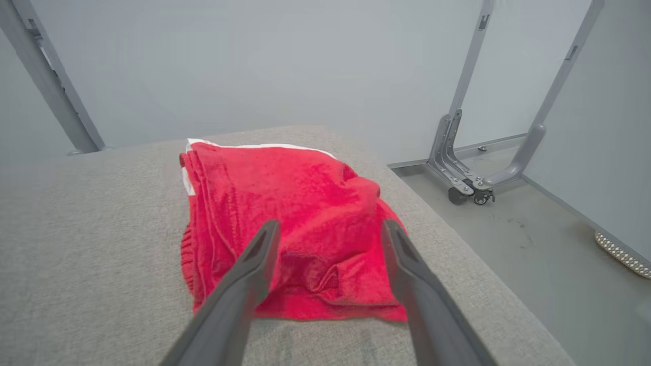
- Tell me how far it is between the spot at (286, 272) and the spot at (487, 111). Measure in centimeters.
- roughly 99.5 centimeters
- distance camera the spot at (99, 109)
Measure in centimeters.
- roughly 54.5 centimeters
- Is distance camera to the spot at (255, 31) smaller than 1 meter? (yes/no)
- yes
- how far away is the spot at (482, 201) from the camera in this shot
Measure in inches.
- roughly 31.4 inches
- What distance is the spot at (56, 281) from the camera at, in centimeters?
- roughly 16.3 centimeters
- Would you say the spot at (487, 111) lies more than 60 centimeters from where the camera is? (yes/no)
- yes
